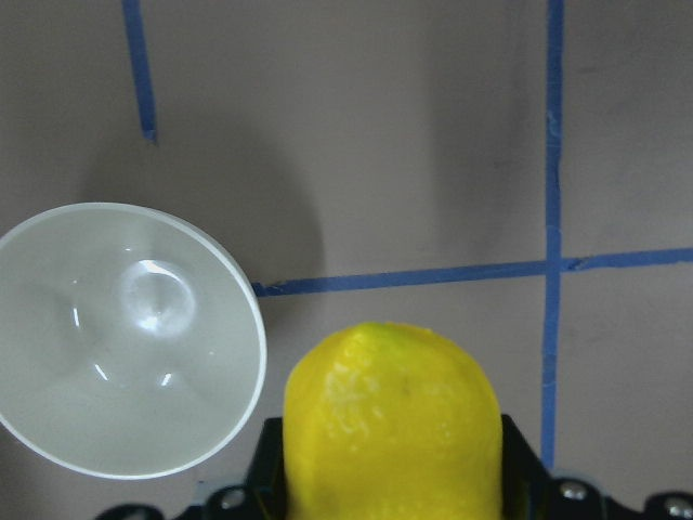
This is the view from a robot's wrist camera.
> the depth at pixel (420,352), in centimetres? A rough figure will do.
12 cm.
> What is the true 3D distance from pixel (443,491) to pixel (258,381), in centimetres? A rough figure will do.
18 cm.
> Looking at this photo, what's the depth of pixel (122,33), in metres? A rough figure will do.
0.28 m.
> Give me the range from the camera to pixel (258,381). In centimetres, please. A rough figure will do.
28 cm.
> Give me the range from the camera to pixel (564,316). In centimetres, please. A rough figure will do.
34 cm.
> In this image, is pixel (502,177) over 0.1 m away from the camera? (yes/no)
Yes.
